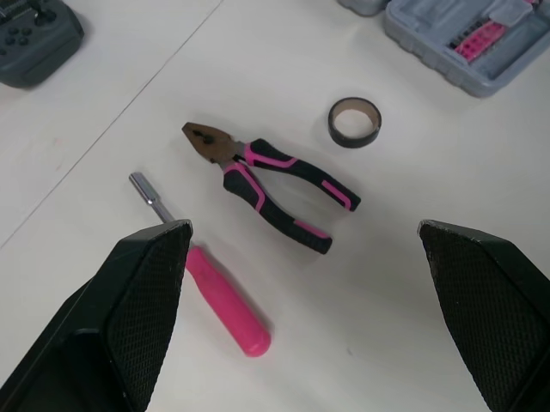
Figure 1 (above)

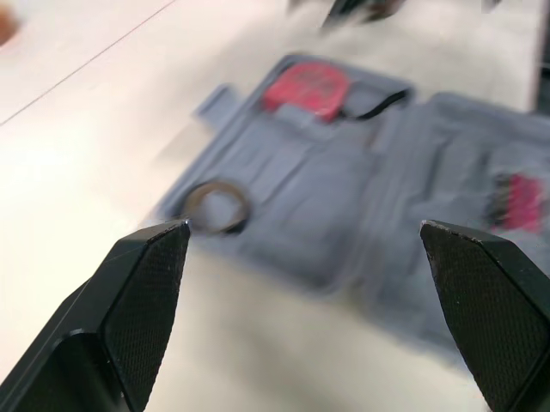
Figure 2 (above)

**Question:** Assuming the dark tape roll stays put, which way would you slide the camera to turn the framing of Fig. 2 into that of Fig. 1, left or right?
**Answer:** left

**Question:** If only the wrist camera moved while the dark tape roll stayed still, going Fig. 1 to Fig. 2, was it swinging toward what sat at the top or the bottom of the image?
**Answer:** the top

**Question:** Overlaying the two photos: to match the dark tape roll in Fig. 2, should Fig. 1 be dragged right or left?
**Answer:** left

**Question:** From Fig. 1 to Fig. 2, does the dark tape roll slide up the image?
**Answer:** no

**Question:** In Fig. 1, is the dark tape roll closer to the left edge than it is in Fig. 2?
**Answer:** no

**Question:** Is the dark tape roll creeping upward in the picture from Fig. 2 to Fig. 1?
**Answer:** yes

